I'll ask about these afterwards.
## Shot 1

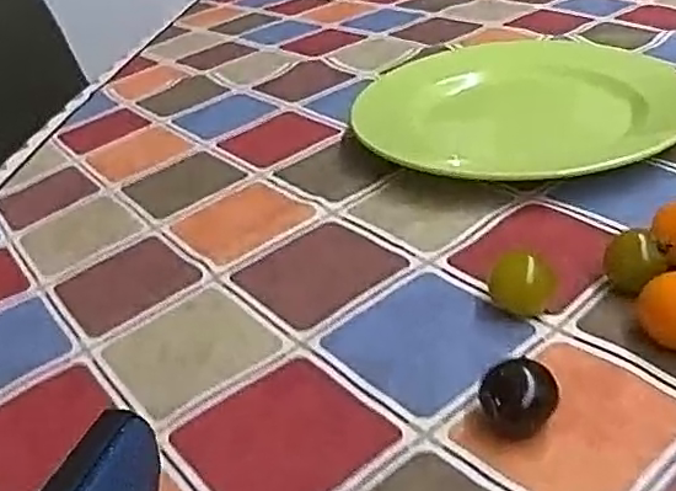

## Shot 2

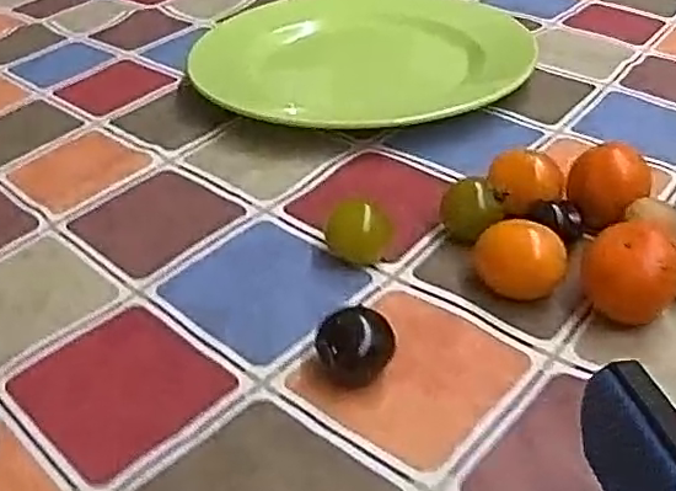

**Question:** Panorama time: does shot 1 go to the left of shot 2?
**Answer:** Yes.

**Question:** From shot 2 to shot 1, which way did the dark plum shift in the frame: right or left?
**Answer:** Right.

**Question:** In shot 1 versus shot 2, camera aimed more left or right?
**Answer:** Left.

